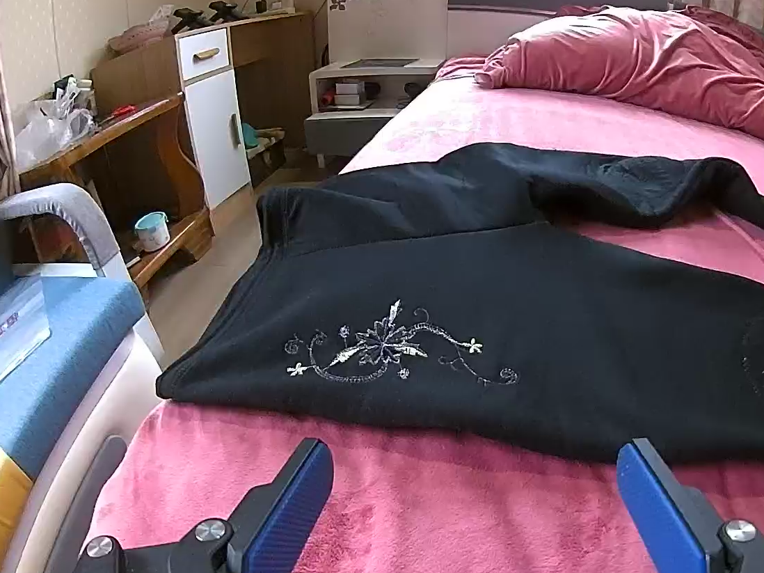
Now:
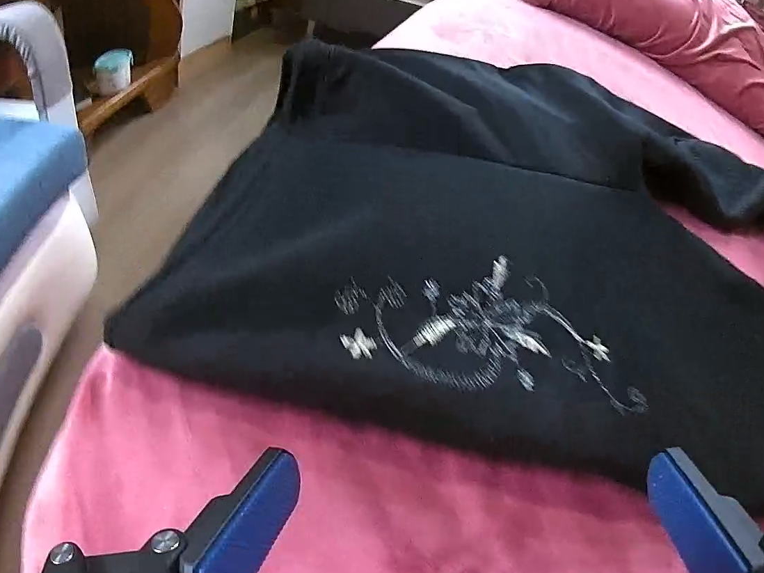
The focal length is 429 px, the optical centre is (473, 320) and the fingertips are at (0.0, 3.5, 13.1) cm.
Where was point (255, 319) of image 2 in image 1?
[240, 366]
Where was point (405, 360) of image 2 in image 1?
[324, 375]
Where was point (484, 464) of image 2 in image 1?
[383, 434]
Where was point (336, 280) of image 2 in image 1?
[287, 337]
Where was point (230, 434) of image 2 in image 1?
[226, 432]
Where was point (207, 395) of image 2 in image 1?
[215, 413]
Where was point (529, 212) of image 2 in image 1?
[426, 265]
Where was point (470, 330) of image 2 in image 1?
[369, 350]
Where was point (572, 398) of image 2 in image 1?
[441, 382]
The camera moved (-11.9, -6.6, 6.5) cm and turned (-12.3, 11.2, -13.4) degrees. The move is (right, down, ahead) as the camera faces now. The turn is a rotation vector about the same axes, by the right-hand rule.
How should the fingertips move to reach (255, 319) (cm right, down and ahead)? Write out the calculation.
Match in image 1: (240, 366)
Lens distortion: too large to triangulate
Depth by eye ≈ 16.8 cm
Right of the camera ≈ -9.4 cm
Down from the camera ≈ -0.1 cm
Offset = (right, down, depth) - fingertips = (-9.4, -0.1, 16.8) - (0.0, 3.5, 13.1) = (-9.4, -3.6, 3.7) cm
Between the fingers? no
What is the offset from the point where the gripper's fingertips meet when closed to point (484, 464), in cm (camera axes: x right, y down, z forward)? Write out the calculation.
Match in image 1: (383, 434)
Lens distortion: small
Corrected for the turn = (383, 434) rotated by (12.3, -11.2, 13.4) degrees = (280, 310)
Parallax in x = 280 - 484 = -204 px
Pixels from centre = 280 - 473 = -193 px
Depth = (focal length * move right - pixels from centre * move ahead) / parallax = (429 * (-11.9) - (-193) * 6.5) / (-204) = (-5105.1 - (-1254.5)) / (-204) = -3850.6 / (-204) = 18.9 cm
Right of the camera ≈ 0.5 cm
Down from the camera ≈ 6.6 cm
Offset = (right, down, depth) - fingertips = (0.5, 6.6, 18.9) - (0.0, 3.5, 13.1) = (0.5, 3.1, 5.8) cm
Between the fingers? no
